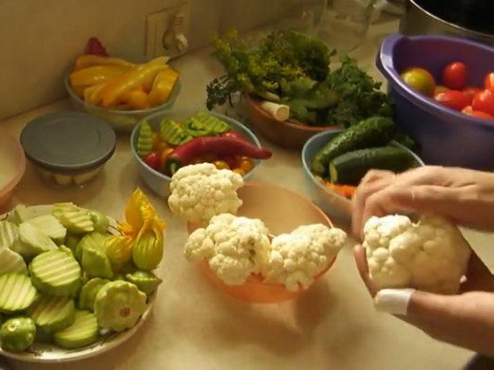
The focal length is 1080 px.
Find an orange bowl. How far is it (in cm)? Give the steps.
Pixel: (277, 221)
Opposite edges: (242, 300), (287, 190)
Size in the image = sqrt((287 - 242)^2 + (300 - 190)^2) = 119 px
Actual size ≈ 14.7 cm
Distance from the camera = focal length * actual size / size in the image = 1080 * 14.7 / 119 = 133.4 cm
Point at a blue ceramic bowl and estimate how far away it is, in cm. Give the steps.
Pixel: (155, 124)
Opposite edges: (134, 160), (250, 130)
Size in the image = sqrt((250 - 134)^2 + (160 - 130)^2) = 120 px
Actual size ≈ 15.0 cm
Distance from the camera = focal length * actual size / size in the image = 1080 * 15.0 / 120 = 135.0 cm
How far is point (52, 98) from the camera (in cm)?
149.6
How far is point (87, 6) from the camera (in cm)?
145.2
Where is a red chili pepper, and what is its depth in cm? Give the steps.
Pixel: (213, 148)
Opposite edges: (168, 156), (267, 149)
Size in the image = sqrt((267 - 168)^2 + (156 - 149)^2) = 99 px
Actual size ≈ 12.6 cm
Distance from the camera = focal length * actual size / size in the image = 1080 * 12.6 / 99 = 137.5 cm
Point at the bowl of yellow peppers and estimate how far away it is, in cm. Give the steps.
Pixel: (122, 88)
Opposite edges: (64, 85), (179, 90)
Size in the image = sqrt((179 - 64)^2 + (90 - 85)^2) = 115 px
Actual size ≈ 15.4 cm
Distance from the camera = focal length * actual size / size in the image = 1080 * 15.4 / 115 = 144.6 cm
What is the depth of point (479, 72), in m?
1.498
